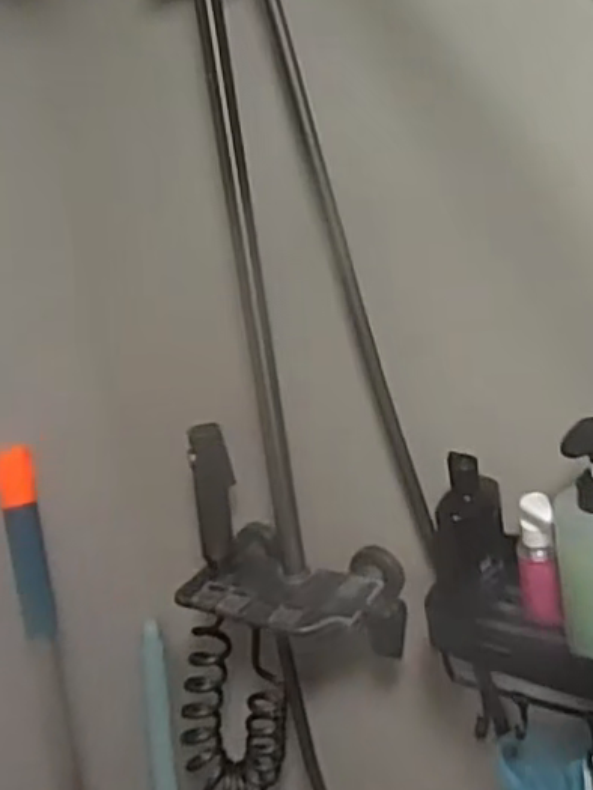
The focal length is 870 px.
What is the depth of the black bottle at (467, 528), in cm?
76.2
